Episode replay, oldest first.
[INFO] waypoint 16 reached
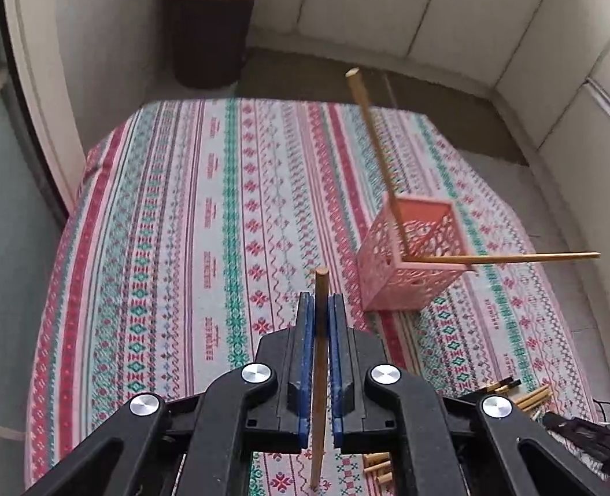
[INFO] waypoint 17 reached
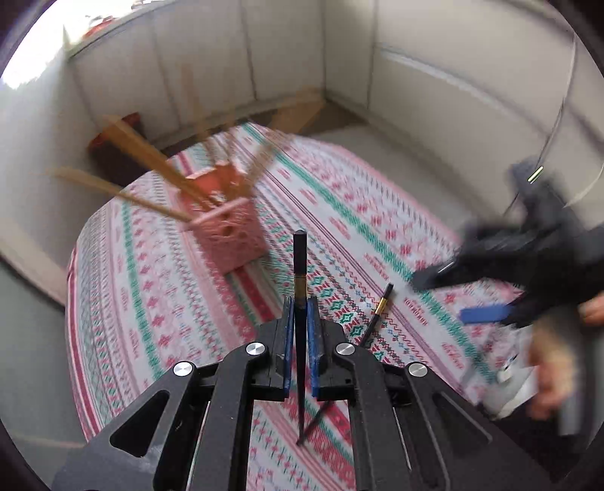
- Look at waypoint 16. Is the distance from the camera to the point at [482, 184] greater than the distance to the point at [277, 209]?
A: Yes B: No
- A
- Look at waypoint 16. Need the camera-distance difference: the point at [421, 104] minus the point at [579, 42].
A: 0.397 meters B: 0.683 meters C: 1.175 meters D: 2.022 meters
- A
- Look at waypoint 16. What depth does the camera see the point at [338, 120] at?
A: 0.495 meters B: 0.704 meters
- A
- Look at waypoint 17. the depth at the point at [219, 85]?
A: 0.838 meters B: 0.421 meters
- A
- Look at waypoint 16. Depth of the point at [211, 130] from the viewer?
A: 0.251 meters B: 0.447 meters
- B
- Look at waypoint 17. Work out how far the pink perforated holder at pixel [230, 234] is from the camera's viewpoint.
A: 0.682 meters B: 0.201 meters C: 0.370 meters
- B
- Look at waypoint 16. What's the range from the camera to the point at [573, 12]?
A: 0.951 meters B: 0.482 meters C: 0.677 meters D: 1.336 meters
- C
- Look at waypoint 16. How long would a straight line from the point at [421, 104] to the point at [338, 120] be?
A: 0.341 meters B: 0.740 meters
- B
